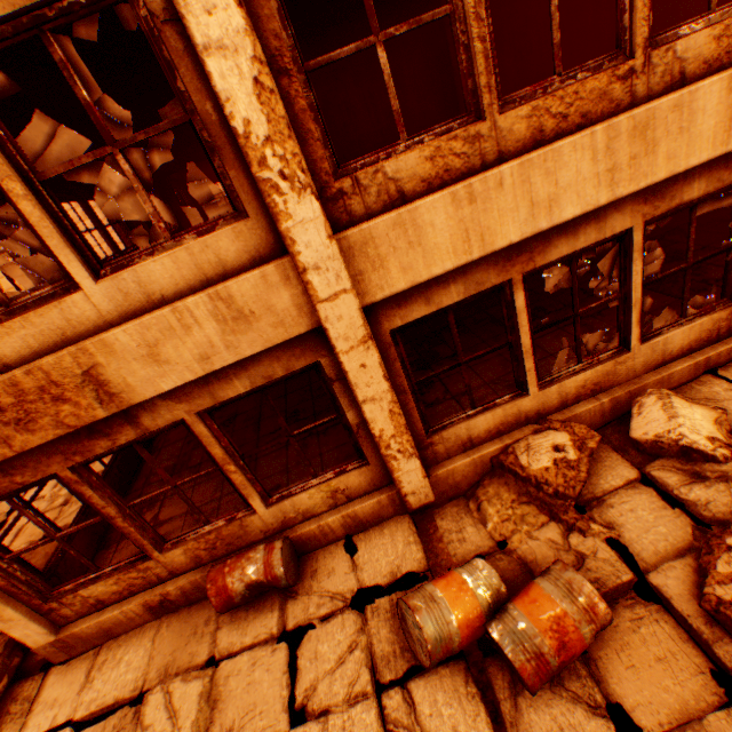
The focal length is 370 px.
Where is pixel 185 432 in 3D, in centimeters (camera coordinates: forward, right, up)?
(773, -381, -141)

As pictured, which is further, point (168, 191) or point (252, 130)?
point (168, 191)

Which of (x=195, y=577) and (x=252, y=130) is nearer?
(x=252, y=130)

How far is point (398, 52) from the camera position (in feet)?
29.1

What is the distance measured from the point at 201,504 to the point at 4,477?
2514 mm

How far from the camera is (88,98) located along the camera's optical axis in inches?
101

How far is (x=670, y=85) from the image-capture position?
10.7ft

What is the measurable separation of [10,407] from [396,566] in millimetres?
4060

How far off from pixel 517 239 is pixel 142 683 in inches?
243

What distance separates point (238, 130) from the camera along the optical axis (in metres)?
2.60

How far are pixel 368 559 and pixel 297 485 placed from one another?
1214 millimetres

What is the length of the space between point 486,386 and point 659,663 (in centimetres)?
346

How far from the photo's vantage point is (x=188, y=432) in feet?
25.3

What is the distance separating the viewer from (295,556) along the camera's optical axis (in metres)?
4.53

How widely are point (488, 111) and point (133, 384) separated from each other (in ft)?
12.8

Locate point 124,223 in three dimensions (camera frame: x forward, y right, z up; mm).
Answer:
(11016, -7281, 4286)

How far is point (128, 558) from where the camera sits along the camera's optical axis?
4.48m

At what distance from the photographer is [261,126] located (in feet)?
8.57

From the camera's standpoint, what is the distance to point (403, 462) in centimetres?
432

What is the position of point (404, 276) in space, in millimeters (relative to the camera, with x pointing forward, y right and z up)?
(3395, 355, 833)

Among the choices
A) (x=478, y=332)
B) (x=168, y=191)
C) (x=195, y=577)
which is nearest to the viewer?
(x=195, y=577)

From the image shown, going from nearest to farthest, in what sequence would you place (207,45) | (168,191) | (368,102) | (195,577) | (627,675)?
1. (207,45)
2. (627,675)
3. (195,577)
4. (368,102)
5. (168,191)

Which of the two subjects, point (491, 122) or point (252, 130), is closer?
point (252, 130)
